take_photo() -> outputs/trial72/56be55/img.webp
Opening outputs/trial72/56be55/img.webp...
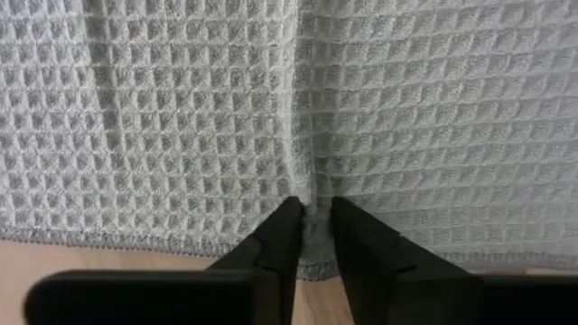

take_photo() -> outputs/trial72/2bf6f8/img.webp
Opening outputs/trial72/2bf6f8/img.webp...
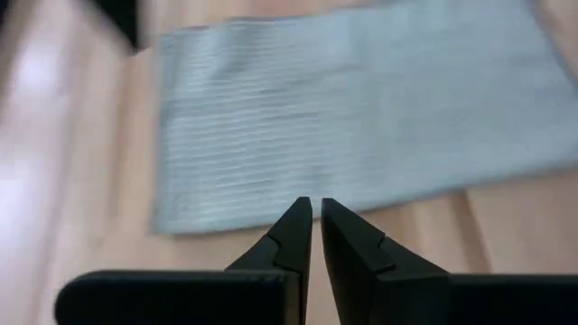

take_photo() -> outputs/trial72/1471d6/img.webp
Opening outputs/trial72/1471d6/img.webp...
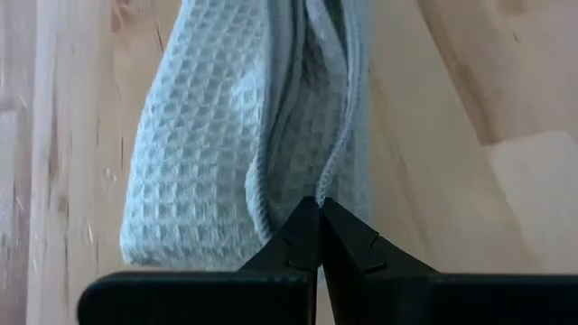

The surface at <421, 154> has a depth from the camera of 14.5cm.
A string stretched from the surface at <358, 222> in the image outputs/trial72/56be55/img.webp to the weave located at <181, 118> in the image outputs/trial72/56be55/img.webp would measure 7.2cm.
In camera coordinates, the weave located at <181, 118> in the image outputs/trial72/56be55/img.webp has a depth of 10.7cm.
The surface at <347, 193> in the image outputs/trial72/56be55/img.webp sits 10.9cm from the camera.
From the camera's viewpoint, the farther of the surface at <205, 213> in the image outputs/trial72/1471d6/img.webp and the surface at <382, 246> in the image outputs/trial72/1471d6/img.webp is the surface at <205, 213> in the image outputs/trial72/1471d6/img.webp.
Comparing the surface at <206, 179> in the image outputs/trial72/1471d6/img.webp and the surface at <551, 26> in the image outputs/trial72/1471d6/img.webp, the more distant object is the surface at <551, 26> in the image outputs/trial72/1471d6/img.webp.
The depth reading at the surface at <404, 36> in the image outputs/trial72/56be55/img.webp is 9.8cm.
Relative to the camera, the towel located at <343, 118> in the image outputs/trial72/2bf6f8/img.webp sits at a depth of 24.1cm.
